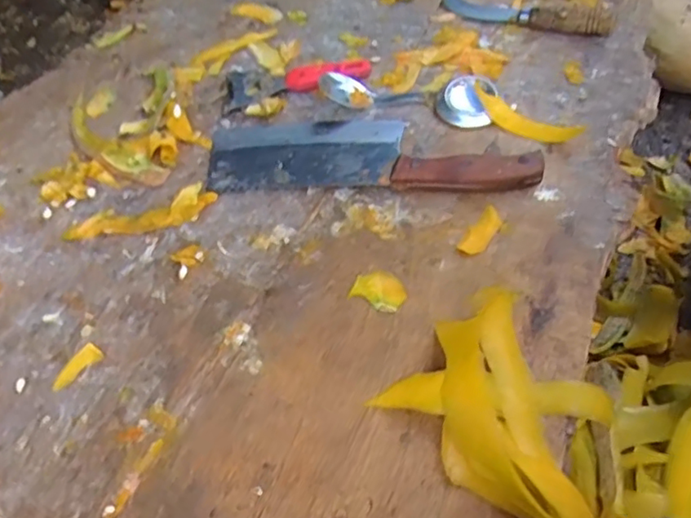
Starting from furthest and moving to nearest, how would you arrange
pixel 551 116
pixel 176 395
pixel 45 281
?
pixel 551 116
pixel 45 281
pixel 176 395

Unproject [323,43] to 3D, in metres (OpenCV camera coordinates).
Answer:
(-0.022, -0.217, 0.606)

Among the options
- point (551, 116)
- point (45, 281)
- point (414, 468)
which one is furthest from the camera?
point (551, 116)

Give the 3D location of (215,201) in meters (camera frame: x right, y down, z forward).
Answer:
(-0.108, -0.049, 0.507)

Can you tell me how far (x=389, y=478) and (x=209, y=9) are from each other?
1.698 ft

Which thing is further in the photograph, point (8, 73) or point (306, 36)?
point (8, 73)

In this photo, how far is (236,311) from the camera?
45.1 centimetres

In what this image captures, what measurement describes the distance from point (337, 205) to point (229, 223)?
90 mm

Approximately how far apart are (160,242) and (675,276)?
0.581 m

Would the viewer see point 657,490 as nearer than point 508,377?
No

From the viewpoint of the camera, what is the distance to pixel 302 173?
20.17 inches

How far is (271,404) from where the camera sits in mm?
406

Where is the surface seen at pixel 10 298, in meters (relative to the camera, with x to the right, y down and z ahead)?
(-0.255, 0.030, 0.466)

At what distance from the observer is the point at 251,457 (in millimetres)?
386

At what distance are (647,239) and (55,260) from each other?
2.130ft

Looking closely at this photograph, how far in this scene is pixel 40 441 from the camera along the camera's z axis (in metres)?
0.402

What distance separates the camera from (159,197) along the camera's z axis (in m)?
0.515

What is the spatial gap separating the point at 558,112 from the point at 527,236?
135 mm

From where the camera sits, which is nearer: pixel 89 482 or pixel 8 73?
pixel 89 482

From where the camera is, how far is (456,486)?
0.363 m

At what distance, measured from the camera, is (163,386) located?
0.421m

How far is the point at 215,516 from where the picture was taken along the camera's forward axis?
0.367 m

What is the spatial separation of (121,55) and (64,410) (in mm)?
371
